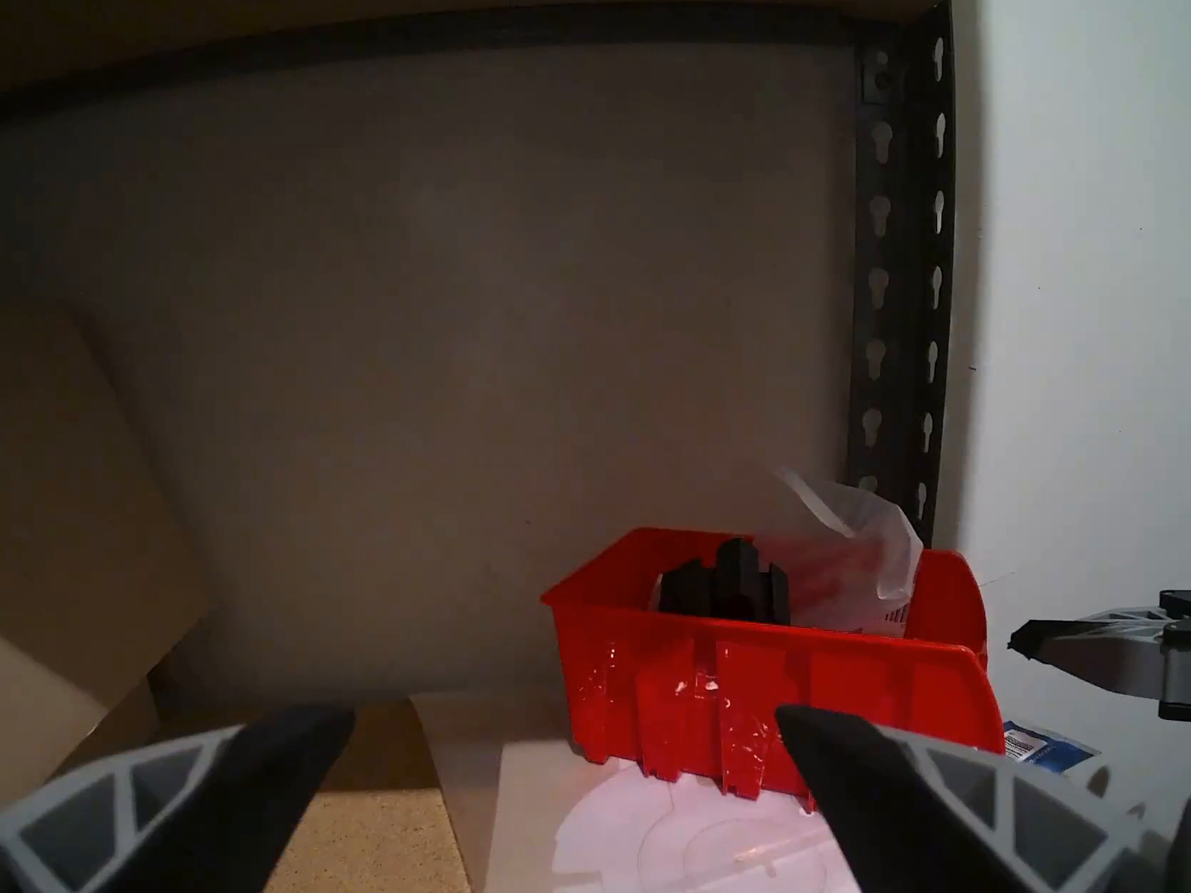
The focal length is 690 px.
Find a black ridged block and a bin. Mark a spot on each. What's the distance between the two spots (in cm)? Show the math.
Black ridged block: pixel (727, 585), depth ≈ 23.9 cm
Bin: pixel (774, 680), depth ≈ 23.0 cm
Difference in the image plane ≈ 3.4 cm
Depth difference = 23.9 − 23.0 = 0.9 cm
Straight-line distance = √(difference in the image plane² + depth difference²) = √(3.4² + 0.9²) = 3.5 cm
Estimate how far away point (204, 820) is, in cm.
7.7
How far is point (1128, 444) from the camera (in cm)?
41.0
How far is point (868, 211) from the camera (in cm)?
34.8
